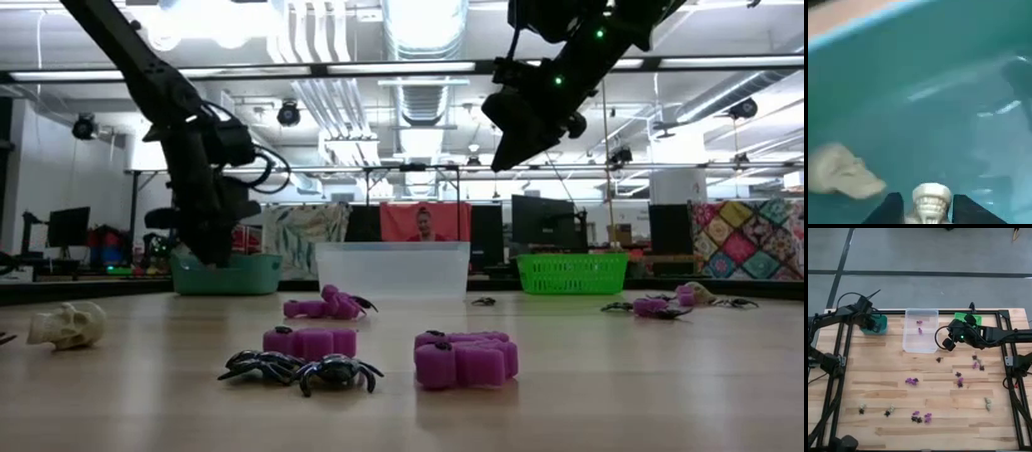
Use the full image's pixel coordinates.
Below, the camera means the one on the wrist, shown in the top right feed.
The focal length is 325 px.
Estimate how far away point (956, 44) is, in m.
0.118
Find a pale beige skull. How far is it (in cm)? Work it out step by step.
Location: (835, 170)
Edges: (841, 193), (847, 148)
Apparent span = √((847 − 841)² + (193 − 148)²) = 45 px
Actual span ≈ 1.8 cm
Depth = focal length × actual span ÷ apparent span = 325 × 1.8 ÷ 45 = 13.0 cm
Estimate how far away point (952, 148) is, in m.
0.142
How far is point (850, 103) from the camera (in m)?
0.131
